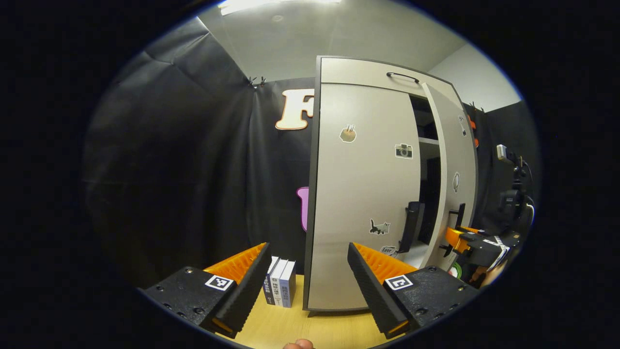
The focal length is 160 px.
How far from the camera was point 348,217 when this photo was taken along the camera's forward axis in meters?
0.32

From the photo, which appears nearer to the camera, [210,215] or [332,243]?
[332,243]

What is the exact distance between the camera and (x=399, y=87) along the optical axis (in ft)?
1.06

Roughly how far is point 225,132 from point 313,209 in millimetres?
600

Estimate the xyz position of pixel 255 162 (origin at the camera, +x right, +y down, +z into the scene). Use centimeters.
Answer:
(-30.8, -9.2, 81.8)

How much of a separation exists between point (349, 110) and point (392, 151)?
0.15m

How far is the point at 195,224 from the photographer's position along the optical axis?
443mm

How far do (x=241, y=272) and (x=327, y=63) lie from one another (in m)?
0.56

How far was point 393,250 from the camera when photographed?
0.31m

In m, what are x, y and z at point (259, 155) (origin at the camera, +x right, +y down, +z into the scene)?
(-0.279, -0.130, 0.815)

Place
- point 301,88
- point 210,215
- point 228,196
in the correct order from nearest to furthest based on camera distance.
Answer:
point 210,215 < point 228,196 < point 301,88

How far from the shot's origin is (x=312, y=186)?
330mm

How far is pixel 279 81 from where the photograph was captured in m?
0.84

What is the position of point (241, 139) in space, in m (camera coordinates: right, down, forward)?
(-0.383, -0.232, 0.778)

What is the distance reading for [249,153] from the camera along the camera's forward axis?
2.724 ft

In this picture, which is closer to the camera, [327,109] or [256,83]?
[327,109]

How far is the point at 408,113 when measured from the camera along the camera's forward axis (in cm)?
31.6

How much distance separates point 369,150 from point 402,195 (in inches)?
5.53

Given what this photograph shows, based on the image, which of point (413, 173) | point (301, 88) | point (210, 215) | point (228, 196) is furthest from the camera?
point (301, 88)

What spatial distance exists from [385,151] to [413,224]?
19.7cm

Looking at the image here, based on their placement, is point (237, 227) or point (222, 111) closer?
point (222, 111)

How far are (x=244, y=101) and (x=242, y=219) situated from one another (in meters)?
0.77

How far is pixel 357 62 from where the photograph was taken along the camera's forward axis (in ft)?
1.12
